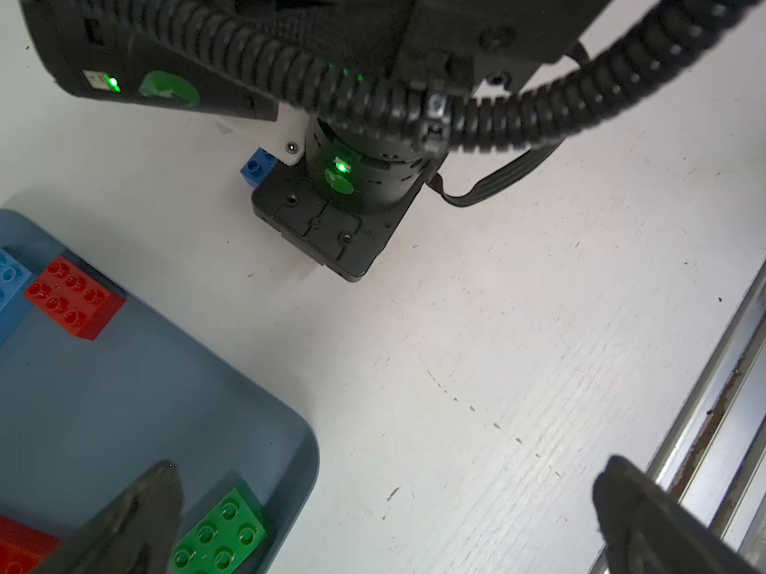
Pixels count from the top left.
Range to the red brick located at 74,297?
1. 28 cm 2. 61 cm
1
How long do you think the red brick located at 74,297 is?
1. 8 cm 2. 5 cm
2
Farther one, the green six-stud brick located at 222,548 or the blue-grey tray?
1. the blue-grey tray 2. the green six-stud brick
1
